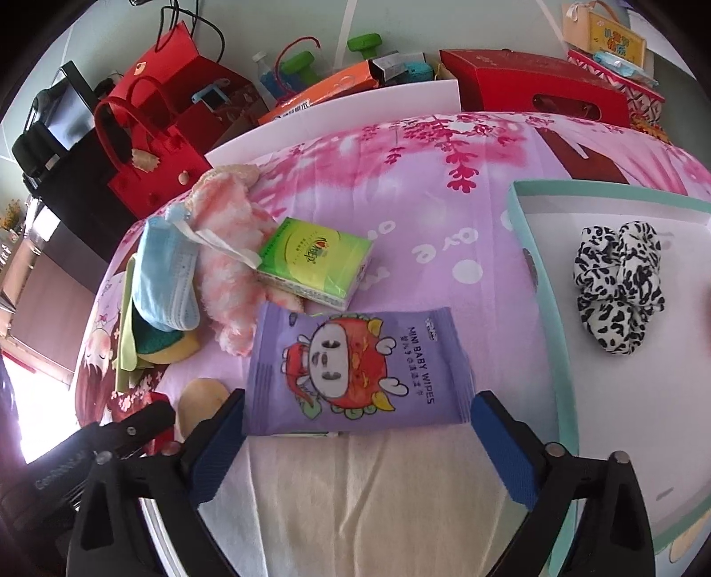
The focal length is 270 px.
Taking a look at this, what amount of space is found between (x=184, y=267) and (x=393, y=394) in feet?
0.489

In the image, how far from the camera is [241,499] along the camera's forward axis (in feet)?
0.407

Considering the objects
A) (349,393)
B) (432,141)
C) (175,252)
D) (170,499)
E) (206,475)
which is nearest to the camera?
(170,499)

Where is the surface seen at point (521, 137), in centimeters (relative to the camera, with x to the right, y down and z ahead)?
(16.6, -18.2, 20.3)

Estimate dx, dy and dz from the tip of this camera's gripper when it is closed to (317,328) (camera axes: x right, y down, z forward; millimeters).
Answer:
(-22, -29, 0)

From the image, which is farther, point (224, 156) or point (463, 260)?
point (224, 156)

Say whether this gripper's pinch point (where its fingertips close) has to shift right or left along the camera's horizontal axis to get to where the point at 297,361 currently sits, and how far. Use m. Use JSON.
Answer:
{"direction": "left", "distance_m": 0.030}

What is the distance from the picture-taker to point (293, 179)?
258 millimetres

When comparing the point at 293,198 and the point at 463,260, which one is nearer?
the point at 463,260

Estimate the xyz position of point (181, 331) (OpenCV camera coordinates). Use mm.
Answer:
(-126, 13, 162)

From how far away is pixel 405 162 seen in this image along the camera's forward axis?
22.2 cm

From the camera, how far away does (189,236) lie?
13.8cm

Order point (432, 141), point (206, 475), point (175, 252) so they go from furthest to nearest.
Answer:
point (432, 141)
point (175, 252)
point (206, 475)

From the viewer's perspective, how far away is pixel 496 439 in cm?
8.2

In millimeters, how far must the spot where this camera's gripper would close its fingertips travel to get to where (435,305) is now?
62

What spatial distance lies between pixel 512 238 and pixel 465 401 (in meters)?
0.111

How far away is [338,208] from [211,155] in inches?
12.47

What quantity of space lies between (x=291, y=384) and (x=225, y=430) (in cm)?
3.8

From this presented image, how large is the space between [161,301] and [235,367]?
6.7 centimetres

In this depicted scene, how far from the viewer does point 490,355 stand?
0.128 m

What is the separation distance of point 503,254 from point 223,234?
171mm

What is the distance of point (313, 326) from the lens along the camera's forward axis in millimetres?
130

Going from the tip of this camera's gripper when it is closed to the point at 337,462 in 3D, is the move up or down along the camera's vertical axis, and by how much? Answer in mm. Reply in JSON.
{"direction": "down", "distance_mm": 39}

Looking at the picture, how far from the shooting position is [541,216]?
0.504ft

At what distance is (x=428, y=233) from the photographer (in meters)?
0.177

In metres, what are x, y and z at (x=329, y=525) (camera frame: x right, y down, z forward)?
(-0.016, 0.108, 0.108)

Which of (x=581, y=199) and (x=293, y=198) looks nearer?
(x=581, y=199)
